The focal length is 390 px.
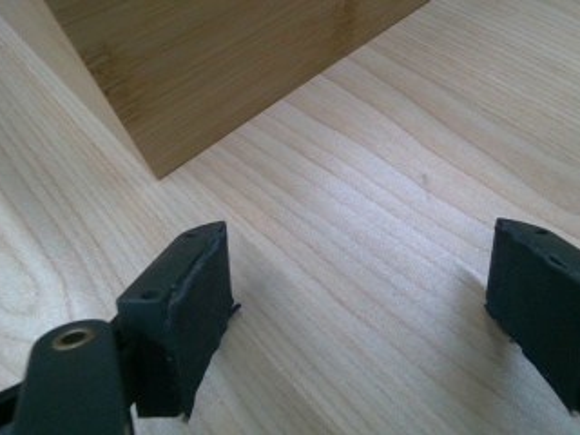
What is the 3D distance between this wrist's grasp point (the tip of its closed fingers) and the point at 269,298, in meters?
0.028

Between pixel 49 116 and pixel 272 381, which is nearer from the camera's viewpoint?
pixel 272 381

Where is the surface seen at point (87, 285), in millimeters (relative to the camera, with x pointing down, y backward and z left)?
(18, -111, 54)

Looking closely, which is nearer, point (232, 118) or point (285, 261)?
point (285, 261)

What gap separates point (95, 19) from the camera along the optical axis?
0.280ft

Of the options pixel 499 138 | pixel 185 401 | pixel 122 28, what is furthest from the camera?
pixel 499 138

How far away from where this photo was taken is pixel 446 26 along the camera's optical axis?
15.7 centimetres

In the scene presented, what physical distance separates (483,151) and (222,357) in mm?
101

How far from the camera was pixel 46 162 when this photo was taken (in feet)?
0.443

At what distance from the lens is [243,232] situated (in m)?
0.115

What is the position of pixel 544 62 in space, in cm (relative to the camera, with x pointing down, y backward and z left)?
(-6.0, -14.2, -9.8)

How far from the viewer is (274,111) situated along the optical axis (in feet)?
0.456

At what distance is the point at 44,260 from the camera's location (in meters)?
0.116

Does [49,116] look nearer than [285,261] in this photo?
No

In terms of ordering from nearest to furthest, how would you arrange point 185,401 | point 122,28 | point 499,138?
point 185,401, point 122,28, point 499,138

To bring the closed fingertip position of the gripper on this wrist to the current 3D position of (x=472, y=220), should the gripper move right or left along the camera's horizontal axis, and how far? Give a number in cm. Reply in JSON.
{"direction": "right", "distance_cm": 3.4}

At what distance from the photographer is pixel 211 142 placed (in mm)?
132

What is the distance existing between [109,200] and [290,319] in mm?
68

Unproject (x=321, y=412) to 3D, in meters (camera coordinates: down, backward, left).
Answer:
(0.045, -0.090, -0.007)

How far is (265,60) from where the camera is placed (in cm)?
12.5

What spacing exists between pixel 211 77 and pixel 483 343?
4.04 inches

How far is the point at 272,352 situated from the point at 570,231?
0.091 metres

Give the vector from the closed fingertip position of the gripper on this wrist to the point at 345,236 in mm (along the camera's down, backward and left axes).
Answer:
(-3, -1, 3)

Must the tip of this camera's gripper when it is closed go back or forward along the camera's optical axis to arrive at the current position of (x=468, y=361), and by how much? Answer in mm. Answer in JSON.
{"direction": "back", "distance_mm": 19}

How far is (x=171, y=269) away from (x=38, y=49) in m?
0.120

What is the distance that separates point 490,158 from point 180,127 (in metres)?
0.097

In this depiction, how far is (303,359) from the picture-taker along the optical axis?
0.096 meters
